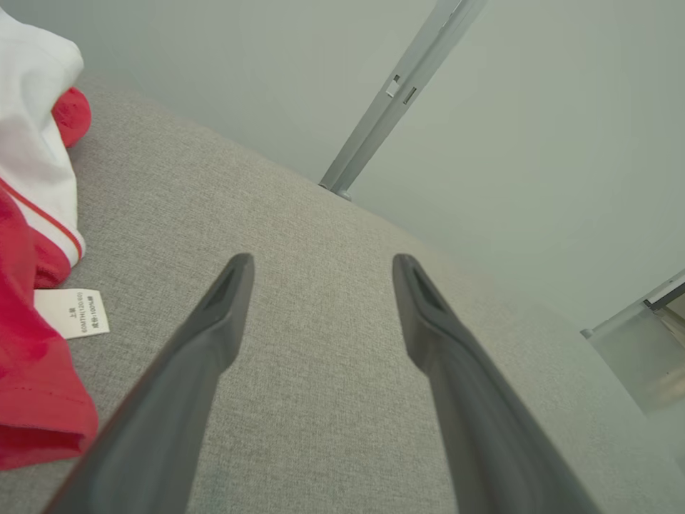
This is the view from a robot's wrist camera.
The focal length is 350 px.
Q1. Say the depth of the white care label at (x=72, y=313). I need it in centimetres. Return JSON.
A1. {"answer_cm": 15.3}

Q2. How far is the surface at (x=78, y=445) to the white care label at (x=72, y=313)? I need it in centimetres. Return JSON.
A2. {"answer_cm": 6.0}

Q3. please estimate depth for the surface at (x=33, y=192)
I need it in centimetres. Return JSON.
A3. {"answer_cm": 15.8}

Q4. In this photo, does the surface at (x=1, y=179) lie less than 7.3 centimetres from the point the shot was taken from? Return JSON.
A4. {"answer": false}

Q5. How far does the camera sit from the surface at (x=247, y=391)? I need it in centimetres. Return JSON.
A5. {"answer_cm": 18.7}

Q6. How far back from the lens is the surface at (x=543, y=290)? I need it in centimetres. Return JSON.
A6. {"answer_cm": 99.9}

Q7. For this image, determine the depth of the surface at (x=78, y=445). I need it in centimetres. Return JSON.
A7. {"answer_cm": 12.5}

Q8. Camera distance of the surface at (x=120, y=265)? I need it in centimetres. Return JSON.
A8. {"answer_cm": 18.9}

